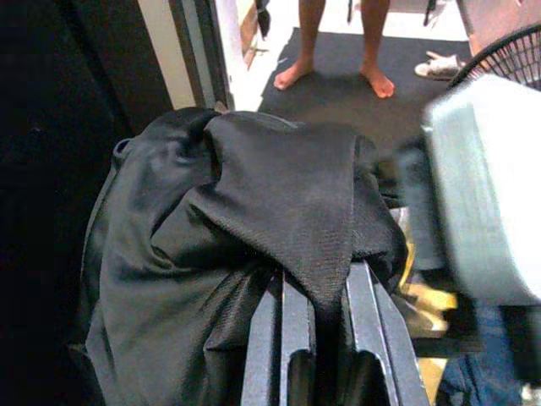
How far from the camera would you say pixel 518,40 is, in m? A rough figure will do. 0.46 meters
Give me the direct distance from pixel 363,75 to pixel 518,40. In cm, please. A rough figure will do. 87 centimeters
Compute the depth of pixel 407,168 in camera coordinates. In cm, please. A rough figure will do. 9 centimeters
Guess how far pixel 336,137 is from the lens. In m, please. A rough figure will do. 0.10 meters
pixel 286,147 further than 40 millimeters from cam yes
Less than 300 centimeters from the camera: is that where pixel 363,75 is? yes
